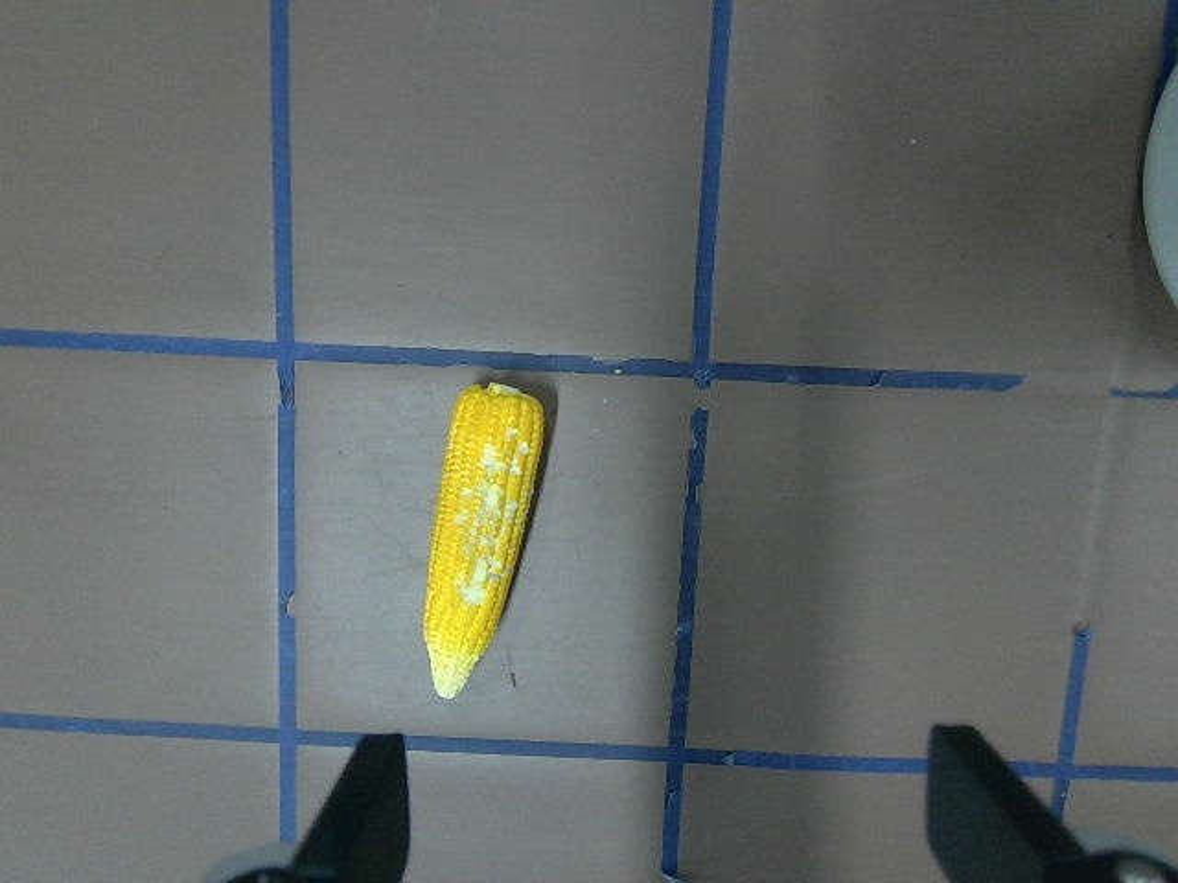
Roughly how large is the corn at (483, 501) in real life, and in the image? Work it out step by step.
True size ≈ 18.2 cm
Edge pixels: (449, 698), (504, 387)
Apparent size = sqrt((504 - 449)^2 + (698 - 387)^2) = 316 px
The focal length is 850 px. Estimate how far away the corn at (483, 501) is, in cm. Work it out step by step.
Depth = focal length * true size / apparent size = 850 * 18.2 / 316 = 49.0 cm
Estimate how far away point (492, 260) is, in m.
0.48
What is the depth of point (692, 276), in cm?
47.9
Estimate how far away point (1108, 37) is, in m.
0.46
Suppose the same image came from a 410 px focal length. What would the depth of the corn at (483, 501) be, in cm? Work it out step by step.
Depth = focal length * true size / apparent size = 410 * 18.2 / 316 = 23.6 cm
